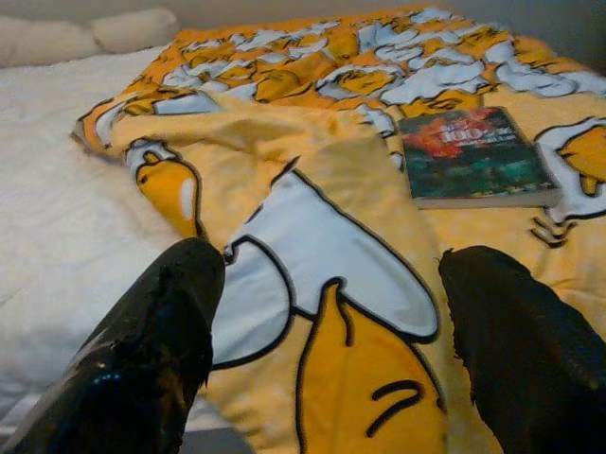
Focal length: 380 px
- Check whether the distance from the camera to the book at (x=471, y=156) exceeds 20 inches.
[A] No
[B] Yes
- A
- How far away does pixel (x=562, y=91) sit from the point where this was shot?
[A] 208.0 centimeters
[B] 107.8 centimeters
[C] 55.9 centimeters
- C
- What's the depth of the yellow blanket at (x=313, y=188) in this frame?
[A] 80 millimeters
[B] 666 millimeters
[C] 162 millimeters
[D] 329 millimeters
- D
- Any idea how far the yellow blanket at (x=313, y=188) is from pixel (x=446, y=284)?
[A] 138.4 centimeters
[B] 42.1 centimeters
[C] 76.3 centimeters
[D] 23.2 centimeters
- D
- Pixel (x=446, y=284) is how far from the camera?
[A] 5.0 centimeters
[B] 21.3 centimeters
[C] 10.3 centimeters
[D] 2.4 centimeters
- C
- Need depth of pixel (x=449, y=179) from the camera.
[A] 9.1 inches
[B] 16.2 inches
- B
